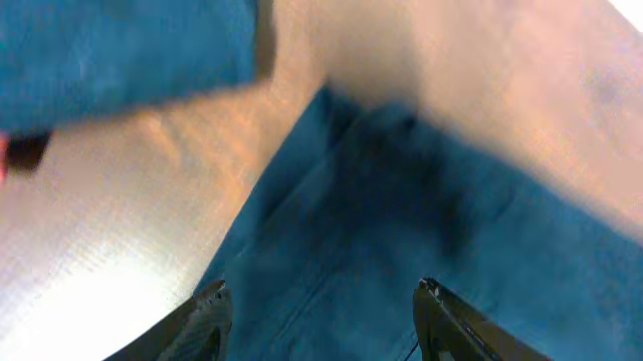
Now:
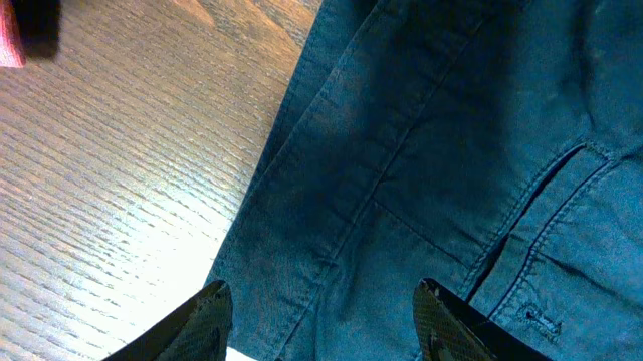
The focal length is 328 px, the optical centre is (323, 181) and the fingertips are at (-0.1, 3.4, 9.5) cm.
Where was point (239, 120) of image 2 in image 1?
[194, 234]
